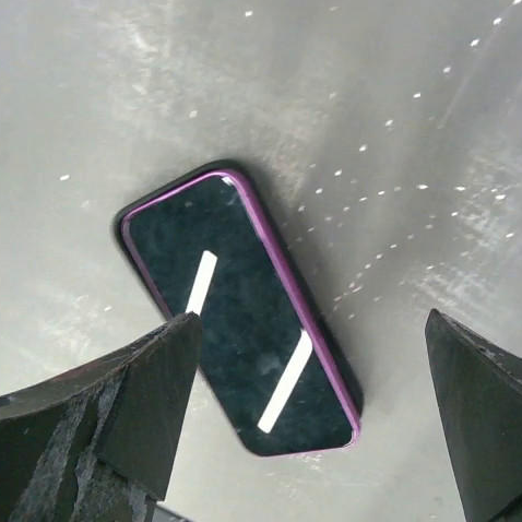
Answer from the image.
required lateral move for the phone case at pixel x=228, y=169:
Left
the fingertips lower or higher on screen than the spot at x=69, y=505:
Higher
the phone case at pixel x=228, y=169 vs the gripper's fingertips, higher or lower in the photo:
Higher
